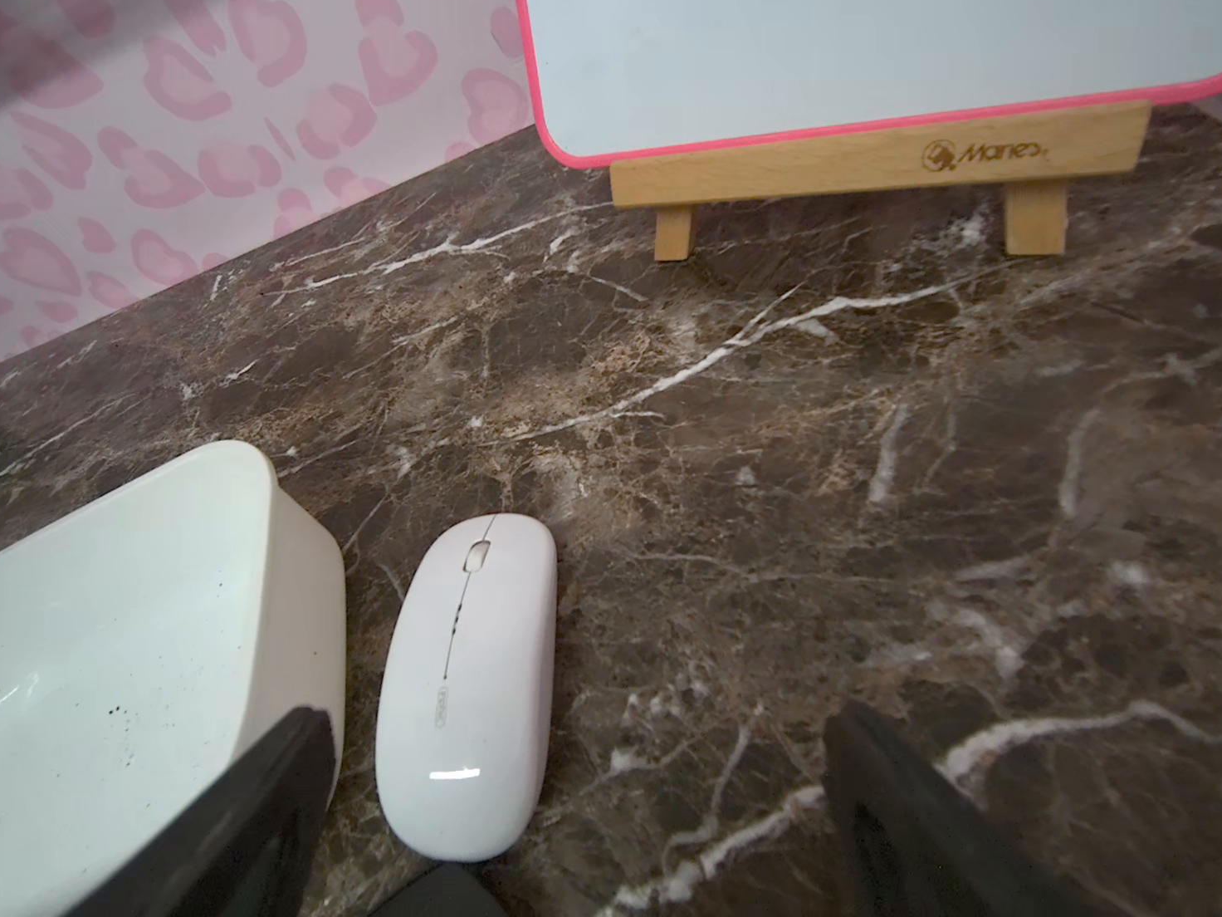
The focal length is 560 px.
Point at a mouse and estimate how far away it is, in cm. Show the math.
Position in the image: (467, 679)
Opposite edges: (382, 679), (551, 693)
Size in the image = sqrt((551 - 382)^2 + (693 - 679)^2) = 170 px
True size: about 5.9 cm
Depth = focal length * true size / size in the image = 560 * 5.9 / 170 = 19.4 cm
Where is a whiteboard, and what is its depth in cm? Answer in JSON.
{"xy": [705, 32], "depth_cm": 24.1}
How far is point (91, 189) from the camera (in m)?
0.524
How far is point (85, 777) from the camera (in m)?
0.249
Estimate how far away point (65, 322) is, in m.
0.621
